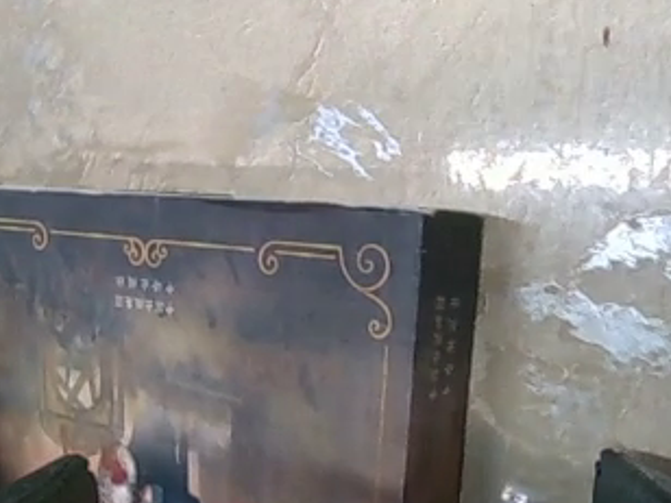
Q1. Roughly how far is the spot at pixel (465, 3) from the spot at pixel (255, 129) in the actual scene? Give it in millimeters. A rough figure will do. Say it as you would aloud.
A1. fifty-eight millimetres

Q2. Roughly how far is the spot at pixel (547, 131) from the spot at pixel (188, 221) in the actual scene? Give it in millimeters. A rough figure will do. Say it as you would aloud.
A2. seventy-six millimetres

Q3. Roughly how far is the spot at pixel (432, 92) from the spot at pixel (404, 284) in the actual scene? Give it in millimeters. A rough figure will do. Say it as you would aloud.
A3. forty-three millimetres

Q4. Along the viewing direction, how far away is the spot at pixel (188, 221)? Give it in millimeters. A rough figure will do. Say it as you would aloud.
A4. one hundred eighty-four millimetres

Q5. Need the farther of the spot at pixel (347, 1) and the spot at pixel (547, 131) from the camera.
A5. the spot at pixel (347, 1)

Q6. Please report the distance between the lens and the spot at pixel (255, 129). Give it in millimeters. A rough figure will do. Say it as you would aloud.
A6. two hundred four millimetres

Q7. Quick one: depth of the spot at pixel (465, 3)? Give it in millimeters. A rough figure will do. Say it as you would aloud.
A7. one hundred seventy millimetres

